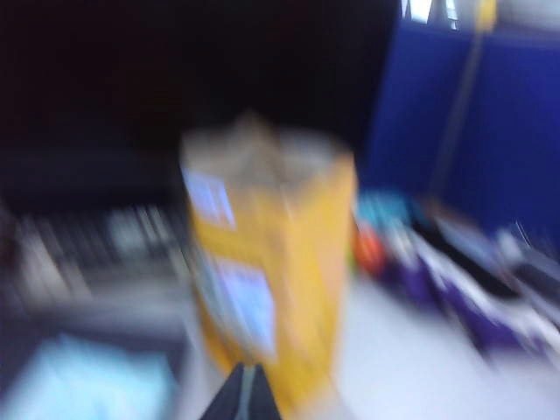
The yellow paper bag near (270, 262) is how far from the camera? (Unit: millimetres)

332

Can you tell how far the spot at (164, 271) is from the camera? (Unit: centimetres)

60.1

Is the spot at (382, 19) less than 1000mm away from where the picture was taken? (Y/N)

Y

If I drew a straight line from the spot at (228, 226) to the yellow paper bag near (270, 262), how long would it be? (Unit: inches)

1.8

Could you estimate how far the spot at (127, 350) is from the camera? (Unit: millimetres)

464

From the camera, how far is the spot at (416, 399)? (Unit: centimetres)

48.7

